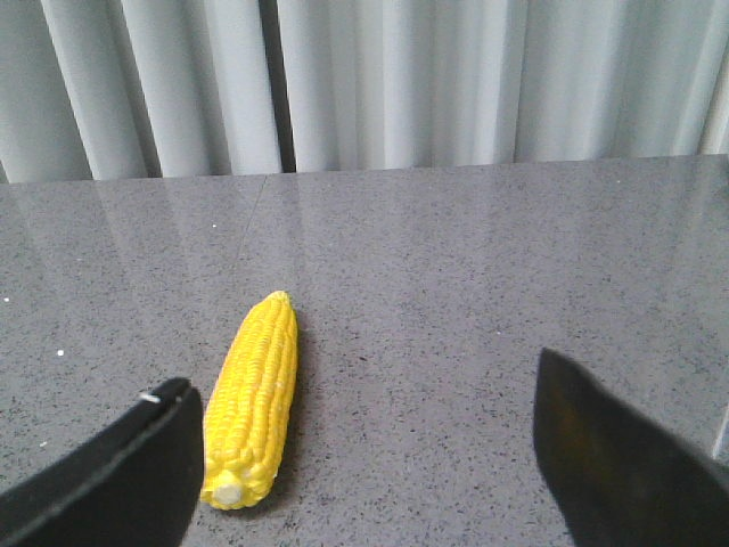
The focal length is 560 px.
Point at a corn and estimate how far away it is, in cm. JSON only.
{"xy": [246, 415], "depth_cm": 30.1}
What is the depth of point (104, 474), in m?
0.078
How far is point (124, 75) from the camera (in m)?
0.682
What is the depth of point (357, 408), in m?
0.368
